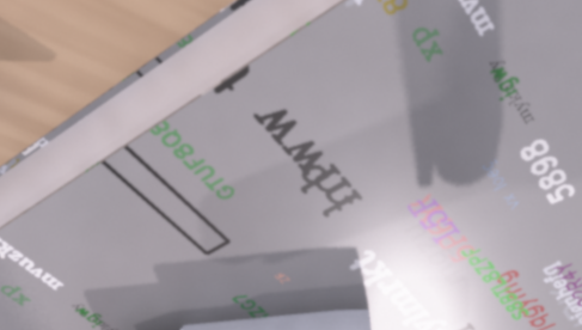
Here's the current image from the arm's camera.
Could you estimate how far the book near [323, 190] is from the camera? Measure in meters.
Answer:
Around 0.121 meters.
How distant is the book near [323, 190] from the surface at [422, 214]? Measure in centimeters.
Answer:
I get 1.9 centimeters.
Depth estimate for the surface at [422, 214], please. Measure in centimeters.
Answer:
The surface at [422, 214] sits about 12.3 centimeters away.
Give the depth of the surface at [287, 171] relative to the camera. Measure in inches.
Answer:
Around 4.7 inches.
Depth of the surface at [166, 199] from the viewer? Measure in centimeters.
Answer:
Roughly 12.2 centimeters from the viewpoint.
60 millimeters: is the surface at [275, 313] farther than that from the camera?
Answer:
Yes
